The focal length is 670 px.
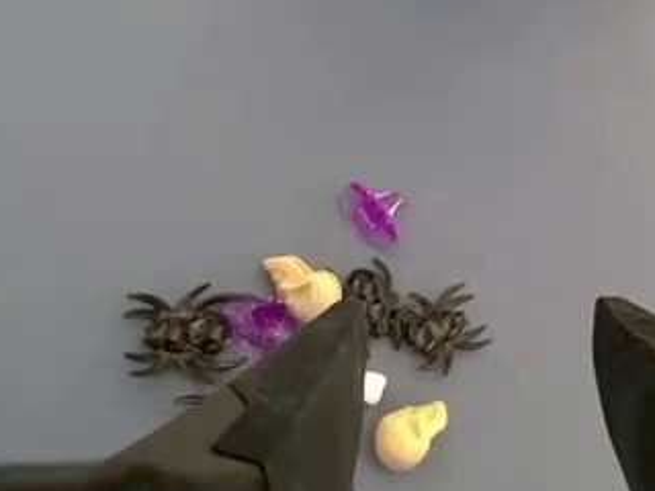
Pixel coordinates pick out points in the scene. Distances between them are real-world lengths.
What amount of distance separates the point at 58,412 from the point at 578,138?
0.713 ft

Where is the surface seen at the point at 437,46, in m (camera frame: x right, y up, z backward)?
(0.045, 0.081, -0.265)

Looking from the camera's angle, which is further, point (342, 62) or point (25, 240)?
point (342, 62)

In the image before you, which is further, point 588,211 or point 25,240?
point 588,211

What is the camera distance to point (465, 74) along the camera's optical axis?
0.263 meters

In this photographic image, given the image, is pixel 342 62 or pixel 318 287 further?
pixel 342 62

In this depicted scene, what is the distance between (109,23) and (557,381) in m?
0.188

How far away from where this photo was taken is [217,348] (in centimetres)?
18.7

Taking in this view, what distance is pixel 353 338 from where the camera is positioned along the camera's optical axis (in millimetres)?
91

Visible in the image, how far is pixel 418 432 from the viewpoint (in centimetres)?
18.7

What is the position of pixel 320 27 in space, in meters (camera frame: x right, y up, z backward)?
(-0.002, 0.081, -0.247)

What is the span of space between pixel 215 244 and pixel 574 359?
0.129m

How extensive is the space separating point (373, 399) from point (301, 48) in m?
0.126

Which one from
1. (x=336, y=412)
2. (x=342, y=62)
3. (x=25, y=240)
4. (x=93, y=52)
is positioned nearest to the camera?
(x=336, y=412)

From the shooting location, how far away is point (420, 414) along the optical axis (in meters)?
0.191

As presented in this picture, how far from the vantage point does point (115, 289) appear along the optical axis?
7.32 inches

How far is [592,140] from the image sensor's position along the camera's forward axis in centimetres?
27.6

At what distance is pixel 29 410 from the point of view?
169mm

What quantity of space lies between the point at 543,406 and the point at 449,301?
0.047 m

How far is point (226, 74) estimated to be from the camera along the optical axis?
22.5cm

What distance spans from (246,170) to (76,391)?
80 mm

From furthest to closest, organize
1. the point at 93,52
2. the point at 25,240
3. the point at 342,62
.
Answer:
the point at 342,62 → the point at 93,52 → the point at 25,240

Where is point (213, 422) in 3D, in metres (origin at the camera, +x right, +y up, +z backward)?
(-0.011, -0.018, -0.069)
